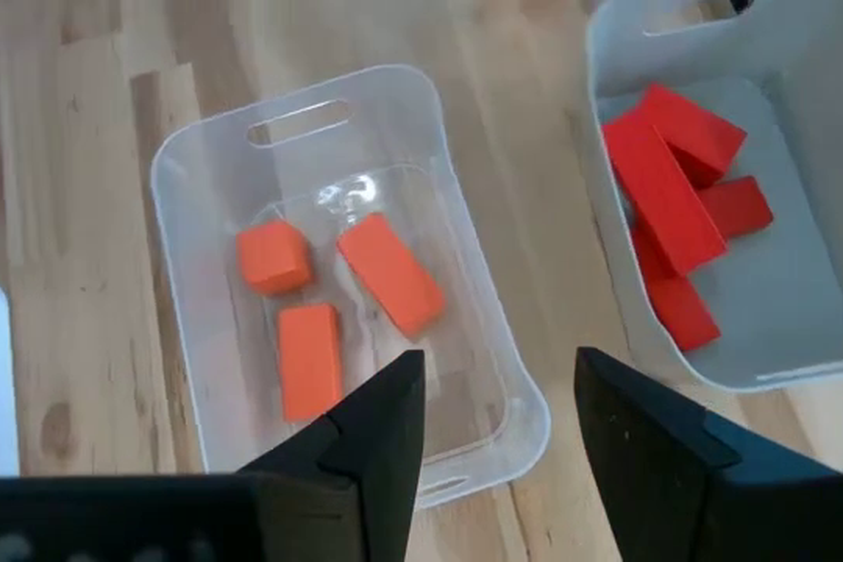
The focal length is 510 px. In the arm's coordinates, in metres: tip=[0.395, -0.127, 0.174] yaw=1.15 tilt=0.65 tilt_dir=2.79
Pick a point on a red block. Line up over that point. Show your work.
Red block: pixel (703, 138)
Where the gripper would land: (492, 409)
Gap right in the picture ≈ 0.120 m
Gap up in the picture ≈ 0.146 m
Picture right, in the arm's axes = (cos(yaw), sin(yaw)) = (cos(1.15), sin(1.15)) = (0.408, 0.913)
Picture up, in the arm's axes = (-sin(yaw), cos(yaw)) = (-0.913, 0.408)
Move = gap right * picture right + gap up * picture up = 0.120 * (0.408, 0.913) + 0.146 * (-0.913, 0.408) = (-0.084, 0.169) m
Goal = tip + move = (0.395, -0.127) + (-0.084, 0.169) = (0.311, 0.042) m
Distance to move = sqrt((-0.084)^2 + 0.169^2) = 0.189 m
Lined up before moving (within 0.02 m)? 0.189 >= 0.02, so no
